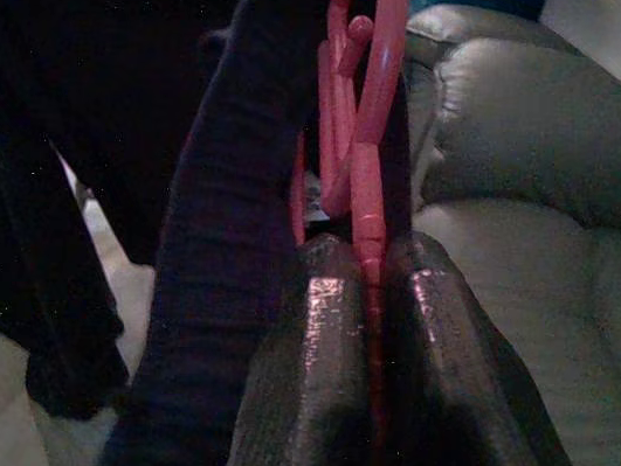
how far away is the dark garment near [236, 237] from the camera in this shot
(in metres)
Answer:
0.143 m
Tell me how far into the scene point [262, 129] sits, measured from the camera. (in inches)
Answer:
6.1 in
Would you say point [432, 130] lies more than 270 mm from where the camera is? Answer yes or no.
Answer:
yes
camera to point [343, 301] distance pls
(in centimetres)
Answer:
6.8 cm
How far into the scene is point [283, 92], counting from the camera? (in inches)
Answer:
6.2 in
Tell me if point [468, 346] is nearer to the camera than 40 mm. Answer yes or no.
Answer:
no
